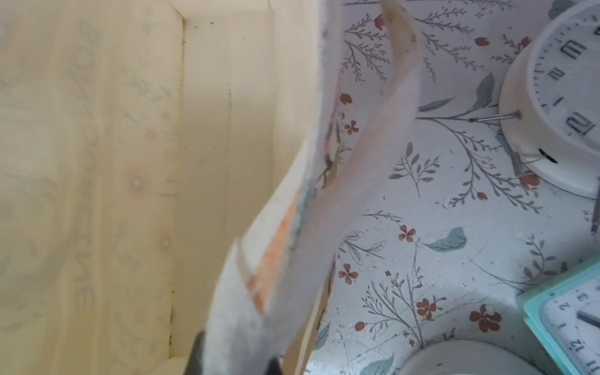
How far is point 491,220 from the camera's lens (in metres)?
0.30

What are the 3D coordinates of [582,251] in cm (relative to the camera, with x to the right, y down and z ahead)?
(17.6, 3.5, 28.3)

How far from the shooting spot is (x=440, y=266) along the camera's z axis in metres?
0.31

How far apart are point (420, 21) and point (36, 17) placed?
11.75 inches

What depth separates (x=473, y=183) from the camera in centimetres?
30.8

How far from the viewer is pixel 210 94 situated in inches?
12.27

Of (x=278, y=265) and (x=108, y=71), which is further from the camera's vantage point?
(x=108, y=71)

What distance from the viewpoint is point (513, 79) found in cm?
28.1

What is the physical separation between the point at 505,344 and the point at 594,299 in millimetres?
61

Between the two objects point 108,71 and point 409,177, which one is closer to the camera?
point 108,71

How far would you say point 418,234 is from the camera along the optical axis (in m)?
0.32

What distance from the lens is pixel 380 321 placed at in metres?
0.31

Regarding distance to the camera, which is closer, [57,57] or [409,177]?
[57,57]

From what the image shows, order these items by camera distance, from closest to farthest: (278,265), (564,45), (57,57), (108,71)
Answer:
(278,265) < (57,57) < (108,71) < (564,45)

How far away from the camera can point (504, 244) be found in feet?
0.97

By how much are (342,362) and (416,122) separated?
18.7 centimetres

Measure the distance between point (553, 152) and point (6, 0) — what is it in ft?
1.04

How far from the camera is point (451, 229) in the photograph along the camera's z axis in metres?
0.31

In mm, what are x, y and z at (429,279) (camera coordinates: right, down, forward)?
(91, 61, 308)

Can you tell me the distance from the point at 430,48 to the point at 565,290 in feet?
0.60

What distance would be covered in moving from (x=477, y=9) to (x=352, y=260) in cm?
21.6

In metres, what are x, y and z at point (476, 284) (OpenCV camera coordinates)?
(0.119, 0.060, 0.299)

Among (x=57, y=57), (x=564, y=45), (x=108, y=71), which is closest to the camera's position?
(x=57, y=57)
